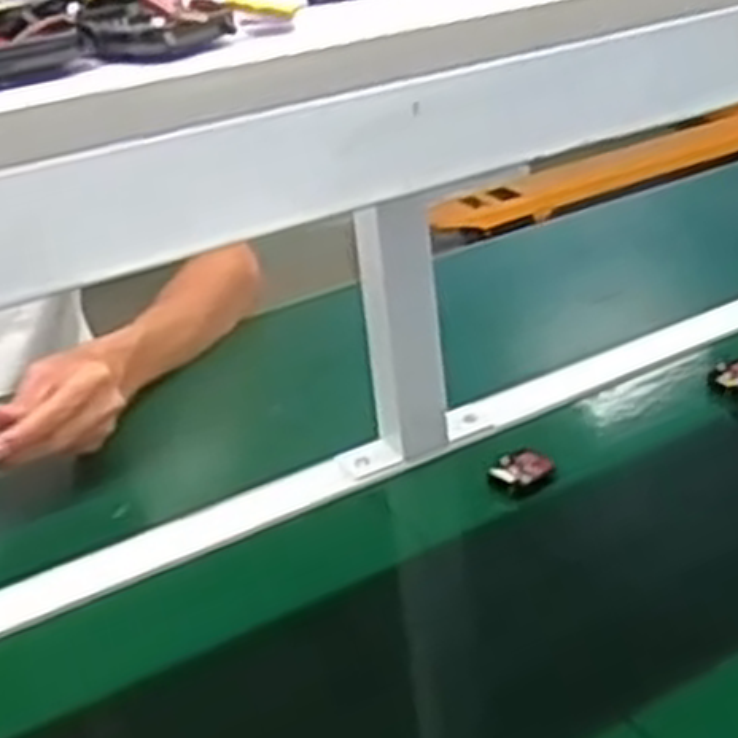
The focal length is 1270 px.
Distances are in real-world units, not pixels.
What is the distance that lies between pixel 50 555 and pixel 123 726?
260 mm

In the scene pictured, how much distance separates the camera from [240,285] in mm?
1213

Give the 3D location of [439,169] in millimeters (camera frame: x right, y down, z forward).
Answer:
(23, -66, 418)

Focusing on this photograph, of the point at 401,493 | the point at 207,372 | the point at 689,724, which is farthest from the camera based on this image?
the point at 207,372

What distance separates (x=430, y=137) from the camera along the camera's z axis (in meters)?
0.411

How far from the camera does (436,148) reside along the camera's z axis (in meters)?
0.414

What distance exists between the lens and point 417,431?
37.10 inches

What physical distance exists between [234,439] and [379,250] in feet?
1.142

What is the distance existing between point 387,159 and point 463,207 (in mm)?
2457

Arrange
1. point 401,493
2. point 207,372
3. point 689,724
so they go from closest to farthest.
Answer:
point 689,724, point 401,493, point 207,372

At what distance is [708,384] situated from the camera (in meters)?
0.975

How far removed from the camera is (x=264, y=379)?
1.174 metres

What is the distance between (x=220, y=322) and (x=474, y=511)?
0.326m

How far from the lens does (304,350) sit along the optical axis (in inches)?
46.10

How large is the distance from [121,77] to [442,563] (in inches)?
27.23

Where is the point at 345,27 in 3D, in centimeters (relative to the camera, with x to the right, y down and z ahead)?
(-0.8, -11.0, 40.7)

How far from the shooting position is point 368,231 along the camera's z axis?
886 mm

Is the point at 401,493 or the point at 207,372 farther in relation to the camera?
the point at 207,372

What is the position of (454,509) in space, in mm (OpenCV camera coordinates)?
(65, 102, 968)

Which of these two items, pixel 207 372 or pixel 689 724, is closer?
pixel 689 724

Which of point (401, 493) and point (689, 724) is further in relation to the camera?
point (401, 493)

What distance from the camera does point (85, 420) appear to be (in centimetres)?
95.5

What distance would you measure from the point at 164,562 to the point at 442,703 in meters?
0.286
